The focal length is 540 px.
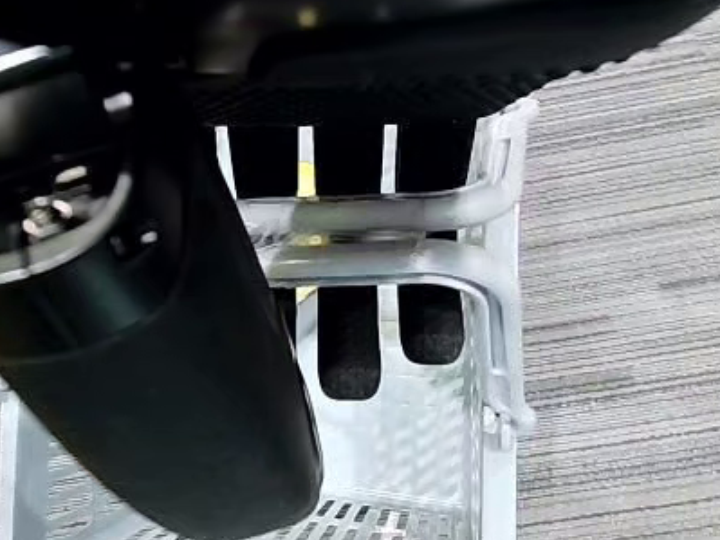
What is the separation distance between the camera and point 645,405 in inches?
23.72

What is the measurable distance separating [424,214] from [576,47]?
48 mm

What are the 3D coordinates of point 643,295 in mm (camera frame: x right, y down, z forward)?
(318, 30, 650)

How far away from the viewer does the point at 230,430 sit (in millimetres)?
71

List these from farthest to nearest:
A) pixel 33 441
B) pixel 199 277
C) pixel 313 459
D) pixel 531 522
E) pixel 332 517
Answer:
pixel 531 522, pixel 332 517, pixel 33 441, pixel 313 459, pixel 199 277

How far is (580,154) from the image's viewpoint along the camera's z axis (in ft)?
2.39

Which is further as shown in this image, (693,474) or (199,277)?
(693,474)

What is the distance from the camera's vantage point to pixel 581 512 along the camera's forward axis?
22.19 inches

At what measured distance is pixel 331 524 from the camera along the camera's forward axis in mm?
367

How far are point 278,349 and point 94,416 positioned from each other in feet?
0.09

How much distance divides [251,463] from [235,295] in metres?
0.03

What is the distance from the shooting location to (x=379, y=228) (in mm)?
101

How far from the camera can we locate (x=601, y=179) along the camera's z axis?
0.71m

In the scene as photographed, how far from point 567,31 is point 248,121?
3.6cm

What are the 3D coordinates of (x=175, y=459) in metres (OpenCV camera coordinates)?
(-0.025, 0.026, 0.071)

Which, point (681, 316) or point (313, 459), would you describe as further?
point (681, 316)

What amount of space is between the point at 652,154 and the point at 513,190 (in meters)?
0.71

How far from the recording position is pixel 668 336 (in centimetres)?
63.0

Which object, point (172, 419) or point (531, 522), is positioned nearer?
point (172, 419)

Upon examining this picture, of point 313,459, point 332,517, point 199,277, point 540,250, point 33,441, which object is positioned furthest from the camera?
point 540,250

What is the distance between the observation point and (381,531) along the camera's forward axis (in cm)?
36.9

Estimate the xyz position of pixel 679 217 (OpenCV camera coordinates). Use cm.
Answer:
(37.4, -6.0, 68.6)
